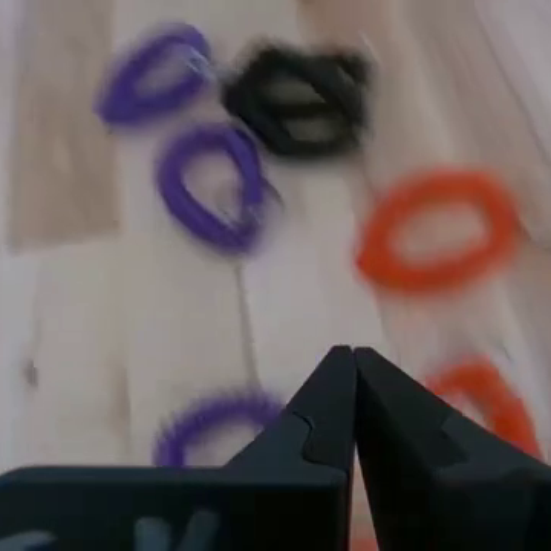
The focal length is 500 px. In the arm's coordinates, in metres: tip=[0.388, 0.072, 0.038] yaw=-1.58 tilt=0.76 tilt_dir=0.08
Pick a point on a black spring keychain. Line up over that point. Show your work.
Black spring keychain: pixel (308, 127)
Where the gripper would land: (353, 399)
Offset right in the image ≈ -0.015 m
Offset up in the image ≈ 0.106 m
Image right, in the arm's axes = (cos(yaw), sin(yaw)) = (cos(-1.58), sin(-1.58)) = (-0.009, -1.000)
Image up, in the arm's axes = (-sin(yaw), cos(yaw)) = (1.000, -0.009)
Move = offset right · image right + offset up · image up = -0.015 · (-0.009, -1.000) + 0.106 · (1.000, -0.009) = (0.106, 0.014) m
New position = tip + move = (0.388, 0.072) + (0.106, 0.014) = (0.494, 0.086) m
Length of the move = √(0.106² + 0.014²) = 0.107 m
Already lined up (within 0.02 m)? 0.107 ≥ 0.02, so no
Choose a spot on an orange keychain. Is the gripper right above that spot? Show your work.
Orange keychain: pixel (441, 189)
Where the gripper would land: (353, 399)
Offset right in the image ≈ 0.034 m
Offset up in the image ≈ 0.075 m
Image right, in the arm's axes = (cos(yaw), sin(yaw)) = (cos(-1.58), sin(-1.58)) = (-0.009, -1.000)
Image up, in the arm's axes = (-sin(yaw), cos(yaw)) = (1.000, -0.009)
Move = offset right · image right + offset up · image up = 0.034 · (-0.009, -1.000) + 0.075 · (1.000, -0.009) = (0.075, -0.035) m
New position = tip + move = (0.388, 0.072) + (0.075, -0.035) = (0.463, 0.037) m
Length of the move = √(0.075² + (-0.035)²) = 0.083 m
Lined up (within 0.02 m)? 0.083 ≥ 0.02, so no
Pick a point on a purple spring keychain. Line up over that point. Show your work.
Purple spring keychain: pixel (127, 107)
Where the gripper would land: (353, 399)
Offset right in the image ≈ -0.089 m
Offset up in the image ≈ 0.118 m
Image right, in the arm's axes = (cos(yaw), sin(yaw)) = (cos(-1.58), sin(-1.58)) = (-0.009, -1.000)
Image up, in the arm's axes = (-sin(yaw), cos(yaw)) = (1.000, -0.009)
Move = offset right · image right + offset up · image up = -0.089 · (-0.009, -1.000) + 0.118 · (1.000, -0.009) = (0.119, 0.088) m
New position = tip + move = (0.388, 0.072) + (0.119, 0.088) = (0.507, 0.160) m
Length of the move = √(0.119² + 0.088²) = 0.148 m
Already lined up (within 0.02 m)? 0.148 ≥ 0.02, so no
